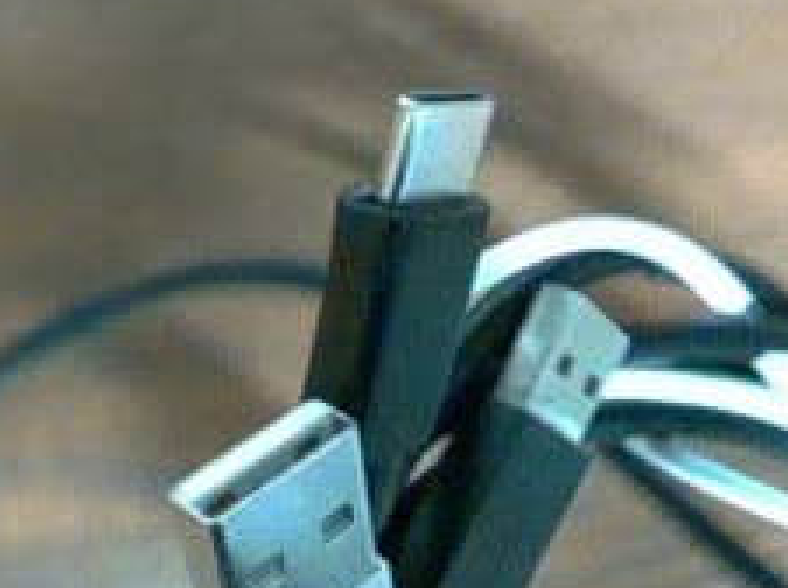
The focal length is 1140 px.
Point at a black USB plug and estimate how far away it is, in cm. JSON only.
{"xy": [411, 218], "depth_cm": 9.7}
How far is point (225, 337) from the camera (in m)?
0.181
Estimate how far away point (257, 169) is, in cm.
18.5
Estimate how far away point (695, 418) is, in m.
0.192
